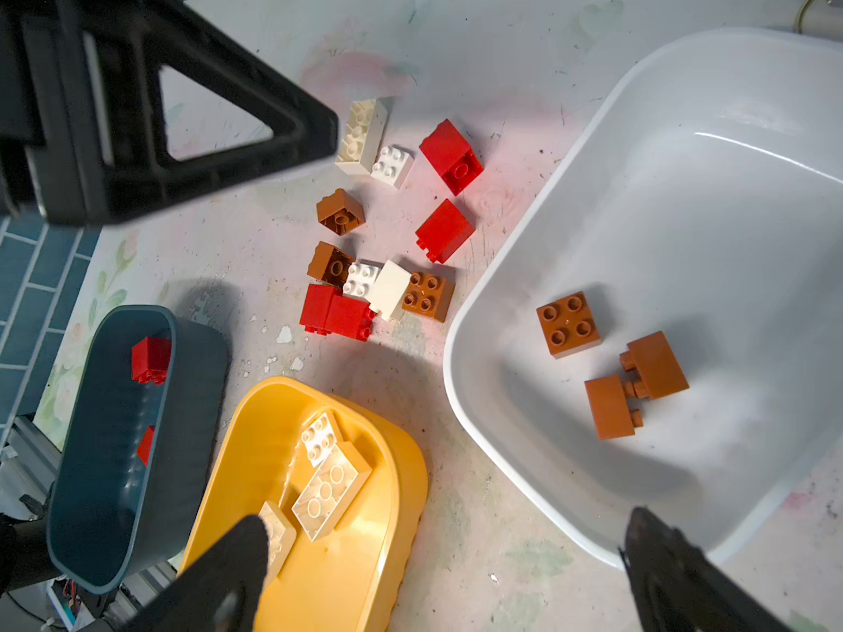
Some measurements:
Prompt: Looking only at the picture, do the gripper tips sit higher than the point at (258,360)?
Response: no

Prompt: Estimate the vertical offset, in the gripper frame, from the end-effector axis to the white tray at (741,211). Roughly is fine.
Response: 41 millimetres up

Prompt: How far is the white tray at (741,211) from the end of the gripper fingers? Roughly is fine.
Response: 256 millimetres

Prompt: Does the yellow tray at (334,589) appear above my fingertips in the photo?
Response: no

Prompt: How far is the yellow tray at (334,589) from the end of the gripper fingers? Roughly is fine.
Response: 265 millimetres

